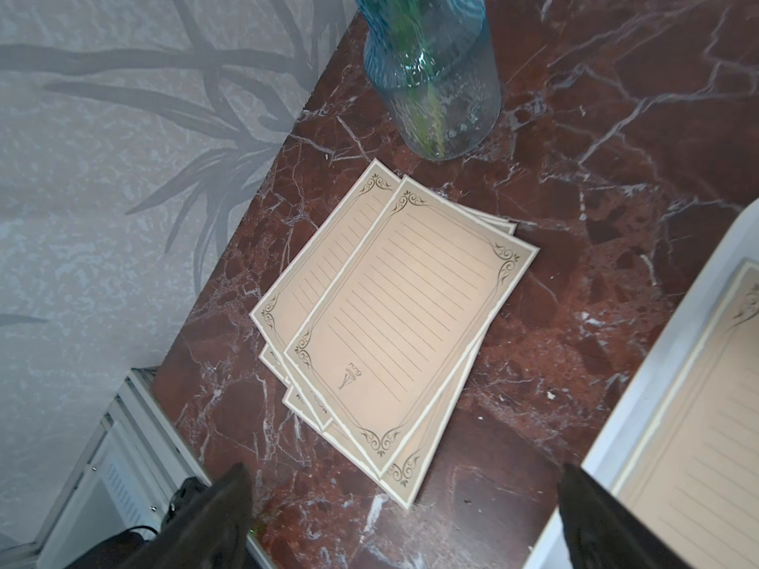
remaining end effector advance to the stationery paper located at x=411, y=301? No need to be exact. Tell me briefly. 26 cm along the approach axis.
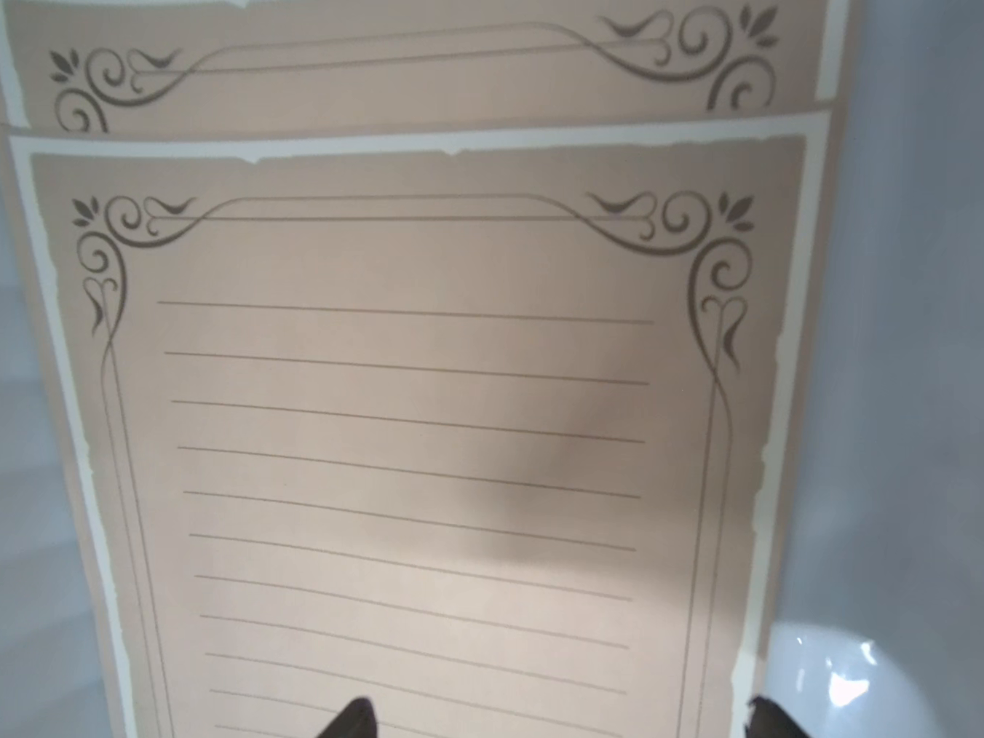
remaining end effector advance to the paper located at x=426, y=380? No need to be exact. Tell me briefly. 5 cm along the approach axis.
